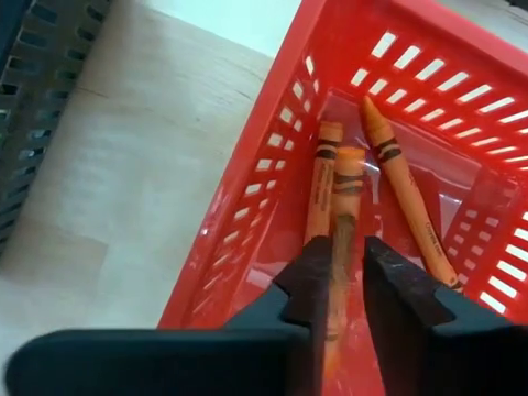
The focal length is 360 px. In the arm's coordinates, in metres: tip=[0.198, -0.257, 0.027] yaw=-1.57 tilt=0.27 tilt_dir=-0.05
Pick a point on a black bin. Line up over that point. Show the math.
Black bin: at (42, 33)
Going straight down, the gripper lands at: (348, 250)
Error right in the image: about -0.078 m
Error up in the image: about 0.060 m
Image right, in the arm's axes = (cos(yaw), sin(yaw)) = (cos(-1.57), sin(-1.57)) = (0.001, -1.000)
Image up, in the arm's axes = (-sin(yaw), cos(yaw)) = (1.000, 0.001)
Move = error right * image right + error up * image up = -0.078 * (0.001, -1.000) + 0.060 * (1.000, 0.001) = (0.060, 0.078) m
Target = tip + move = (0.198, -0.257) + (0.060, 0.078) = (0.258, -0.179) m
Length of the move = sqrt(0.060^2 + 0.078^2) = 0.098 m
Already lined up (within 0.02 m)? 0.098 >= 0.02, so no
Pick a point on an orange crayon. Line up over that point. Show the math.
Orange crayon: at (380, 131)
Going straight down, the gripper lands at: (348, 250)
Error right in the image: about 0.012 m
Error up in the image: about 0.040 m
Image right, in the arm's axes = (cos(yaw), sin(yaw)) = (cos(-1.57), sin(-1.57)) = (0.001, -1.000)
Image up, in the arm's axes = (-sin(yaw), cos(yaw)) = (1.000, 0.001)
Move = error right * image right + error up * image up = 0.012 * (0.001, -1.000) + 0.040 * (1.000, 0.001) = (0.040, -0.012) m
Target = tip + move = (0.198, -0.257) + (0.040, -0.012) = (0.238, -0.269) m
Length of the move = sqrt(0.040^2 + (-0.012)^2) = 0.042 m
Already lined up (within 0.02 m)? 0.042 >= 0.02, so no
